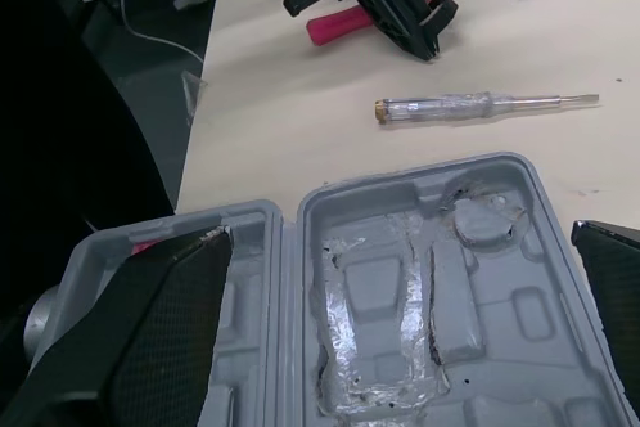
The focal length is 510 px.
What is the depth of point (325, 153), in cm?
30.8
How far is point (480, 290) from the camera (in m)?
0.219
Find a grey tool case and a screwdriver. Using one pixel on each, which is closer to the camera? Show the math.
Grey tool case: pixel (410, 347), depth ~ 21.1 cm
Screwdriver: pixel (450, 107), depth ~ 30.3 cm
Comparison: 21.1 < 30.3
Closer: grey tool case
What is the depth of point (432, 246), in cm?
24.0
